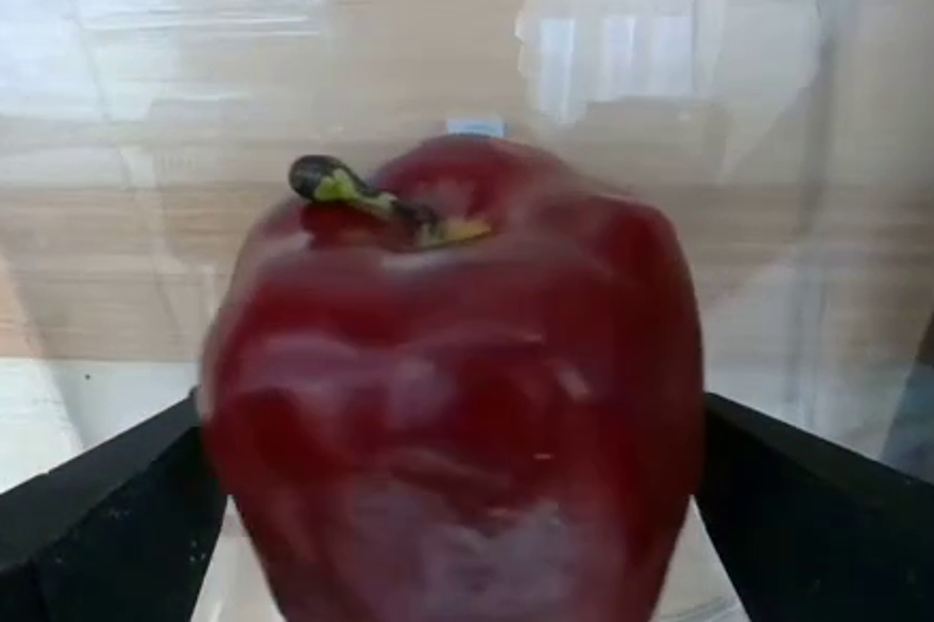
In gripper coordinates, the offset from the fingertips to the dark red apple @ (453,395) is 0.4 centimeters left, 2.0 centimeters up and 2.9 centimeters back.
